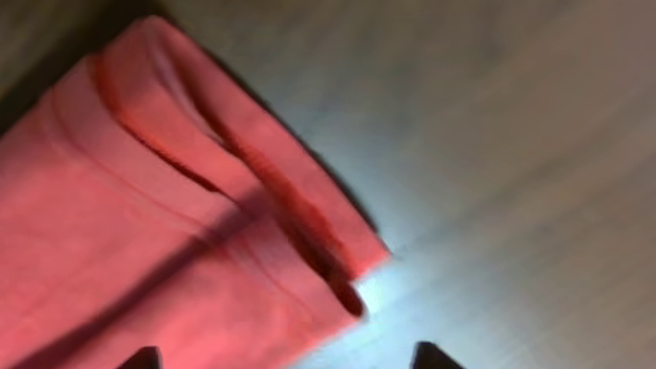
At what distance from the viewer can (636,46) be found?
17.6cm

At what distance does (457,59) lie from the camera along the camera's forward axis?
0.535 feet

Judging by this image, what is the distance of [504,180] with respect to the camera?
7.39 inches

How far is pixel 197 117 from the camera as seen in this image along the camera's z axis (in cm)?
14.7

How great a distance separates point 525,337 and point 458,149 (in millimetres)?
107

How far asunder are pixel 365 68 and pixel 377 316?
104 mm

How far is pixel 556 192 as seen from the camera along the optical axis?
0.196 meters

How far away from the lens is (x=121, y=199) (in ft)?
0.509

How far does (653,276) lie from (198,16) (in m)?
0.225

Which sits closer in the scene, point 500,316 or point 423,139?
point 423,139

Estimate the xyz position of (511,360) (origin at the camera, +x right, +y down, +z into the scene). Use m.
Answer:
(0.087, 0.085, 0.233)

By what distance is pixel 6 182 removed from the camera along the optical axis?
142mm

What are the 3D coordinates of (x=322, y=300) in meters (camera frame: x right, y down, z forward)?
(-0.002, 0.046, 0.187)

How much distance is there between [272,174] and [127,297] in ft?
0.235

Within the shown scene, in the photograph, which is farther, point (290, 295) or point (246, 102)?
point (290, 295)

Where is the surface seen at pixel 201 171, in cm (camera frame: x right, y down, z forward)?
(-4.2, -0.4, 15.7)

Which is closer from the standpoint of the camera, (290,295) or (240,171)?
(240,171)

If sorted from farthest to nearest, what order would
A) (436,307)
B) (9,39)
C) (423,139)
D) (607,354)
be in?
(607,354)
(436,307)
(423,139)
(9,39)

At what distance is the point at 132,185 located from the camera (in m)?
0.152

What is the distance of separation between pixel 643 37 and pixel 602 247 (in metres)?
0.087

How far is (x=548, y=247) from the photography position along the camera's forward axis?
207 mm

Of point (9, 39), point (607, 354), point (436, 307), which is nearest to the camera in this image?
point (9, 39)

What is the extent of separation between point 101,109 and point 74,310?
0.266 feet
